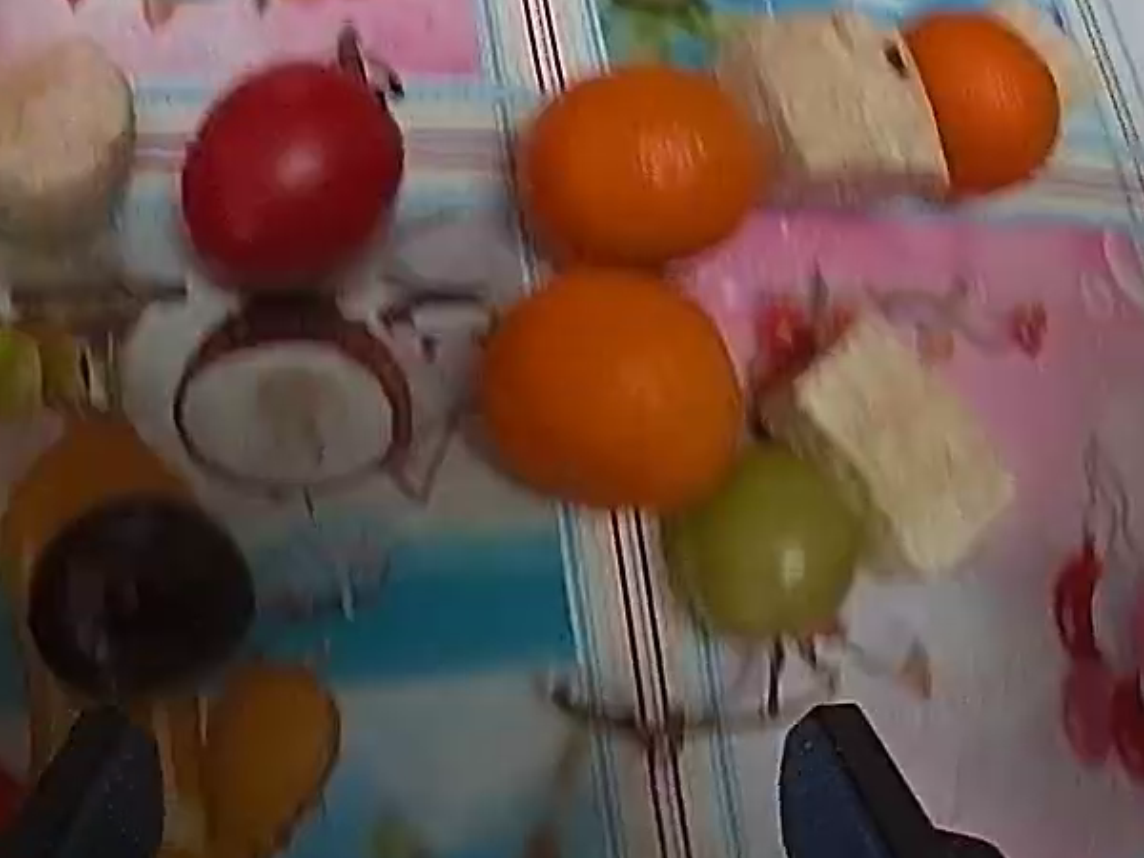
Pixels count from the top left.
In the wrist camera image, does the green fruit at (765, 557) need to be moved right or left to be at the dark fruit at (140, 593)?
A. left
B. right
A
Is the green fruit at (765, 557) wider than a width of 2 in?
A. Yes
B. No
B
